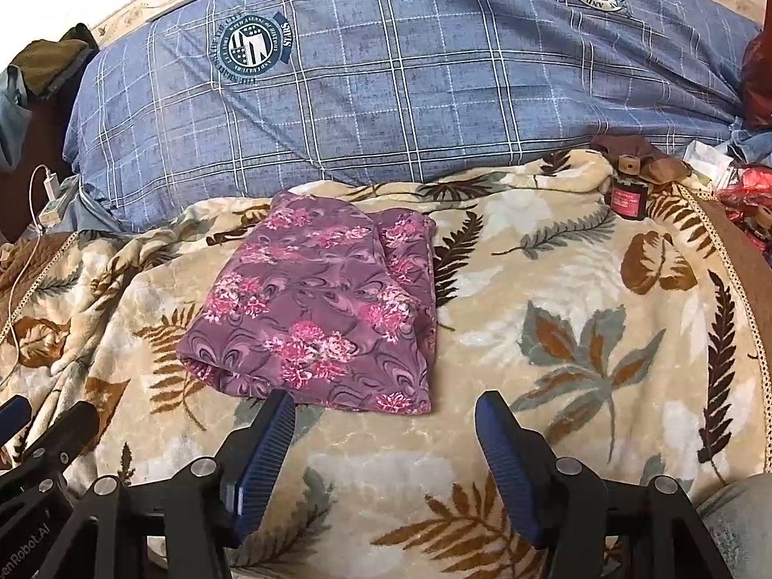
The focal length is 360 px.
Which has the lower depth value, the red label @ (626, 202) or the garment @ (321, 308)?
The garment

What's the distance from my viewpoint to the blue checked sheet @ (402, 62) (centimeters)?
45 centimeters

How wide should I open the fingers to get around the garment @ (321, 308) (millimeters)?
208 millimeters

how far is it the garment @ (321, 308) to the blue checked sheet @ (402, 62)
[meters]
0.40 meters

